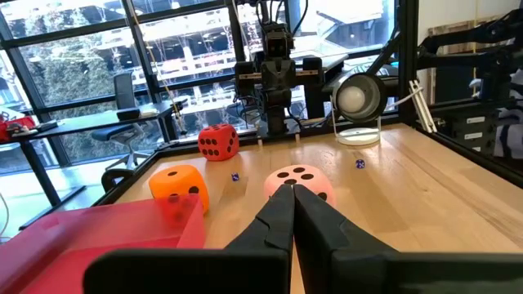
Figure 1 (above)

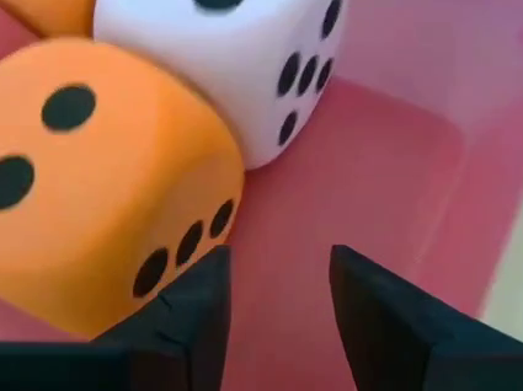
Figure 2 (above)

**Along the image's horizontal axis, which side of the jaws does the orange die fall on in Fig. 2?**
Left

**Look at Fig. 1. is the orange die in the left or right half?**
Left

